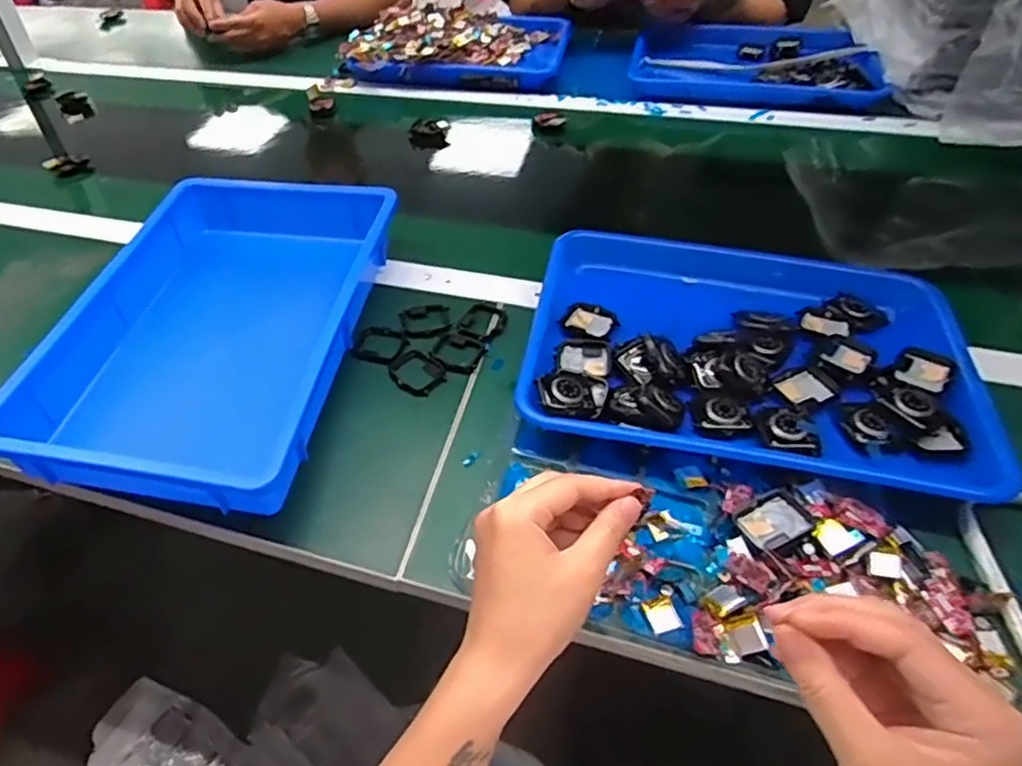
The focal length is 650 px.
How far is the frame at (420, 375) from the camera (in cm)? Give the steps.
Edges: (401, 354), (431, 392)
Actual size ≈ 4.2 cm
Size in pixels = sqrt((431 - 401)^2 + (392 - 354)^2) = 48 px
Distance = focal length * actual size / size in pixels = 650 * 4.2 / 48 = 56.9 cm
